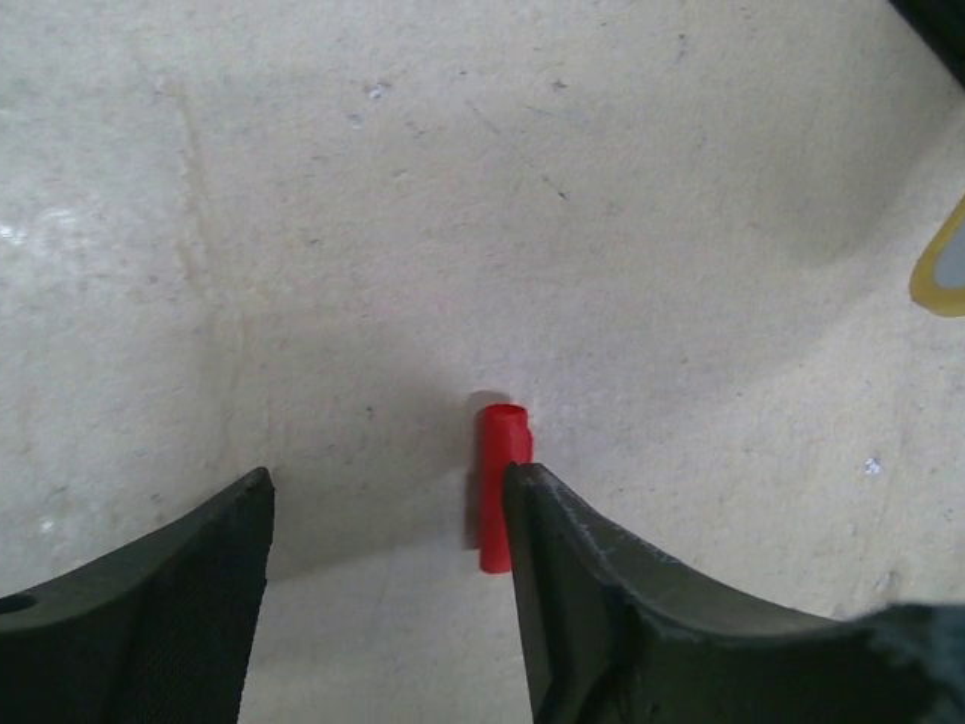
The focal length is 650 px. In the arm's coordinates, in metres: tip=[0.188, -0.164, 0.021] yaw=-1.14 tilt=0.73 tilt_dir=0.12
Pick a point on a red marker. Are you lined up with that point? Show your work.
Red marker: pixel (502, 418)
Going straight down, the gripper lands at: (389, 458)
Gap right in the picture ~ 0.027 m
Gap up in the picture ~ 0.009 m
Picture right, in the arm's axes = (cos(yaw), sin(yaw)) = (cos(-1.14), sin(-1.14)) = (0.418, -0.909)
Picture up, in the arm's axes = (-sin(yaw), cos(yaw)) = (0.909, 0.418)
Move = gap right * picture right + gap up * picture up = 0.027 * (0.418, -0.909) + 0.009 * (0.909, 0.418) = (0.019, -0.021) m
New position = tip + move = (0.188, -0.164) + (0.019, -0.021) = (0.207, -0.185) m
Length of the move = sqrt(0.019**2 + (-0.021)**2) = 0.028 m
Lined up (within 0.02 m)? 0.028 >= 0.02, so no
